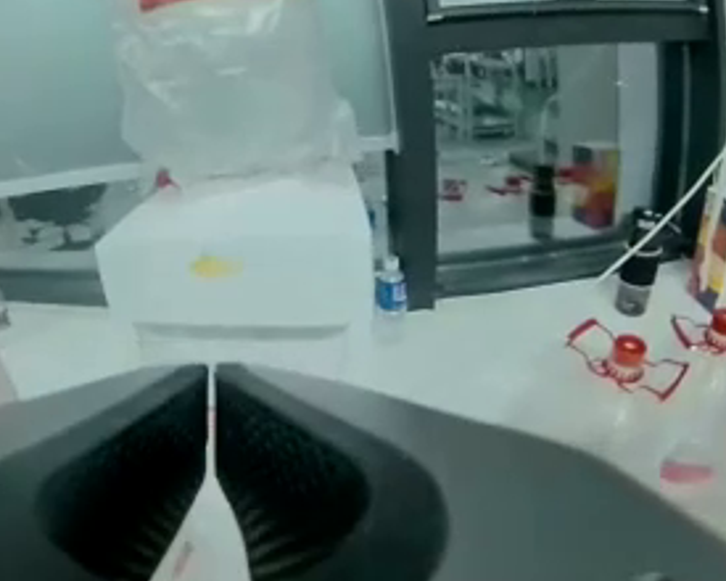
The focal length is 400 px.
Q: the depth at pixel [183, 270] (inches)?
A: Roughly 14.8 in.
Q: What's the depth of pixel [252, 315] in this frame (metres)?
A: Around 0.407 m.
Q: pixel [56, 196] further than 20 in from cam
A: Yes
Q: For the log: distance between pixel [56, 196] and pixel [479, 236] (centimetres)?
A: Roughly 136.5 cm in a straight line.
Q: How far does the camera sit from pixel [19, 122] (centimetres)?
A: 78.4 cm, roughly.
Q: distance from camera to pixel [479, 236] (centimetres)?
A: 134.7 cm, roughly.
